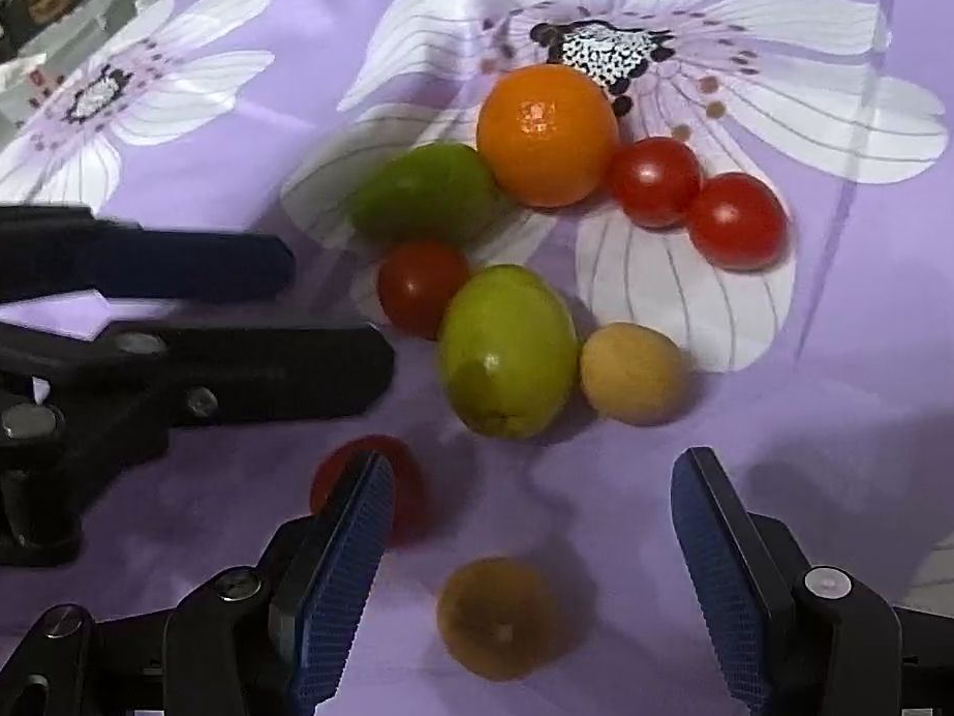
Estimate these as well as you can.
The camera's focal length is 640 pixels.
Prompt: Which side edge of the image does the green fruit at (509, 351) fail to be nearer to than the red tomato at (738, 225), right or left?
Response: right

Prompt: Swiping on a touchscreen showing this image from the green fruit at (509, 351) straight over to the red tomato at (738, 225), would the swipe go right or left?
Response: right

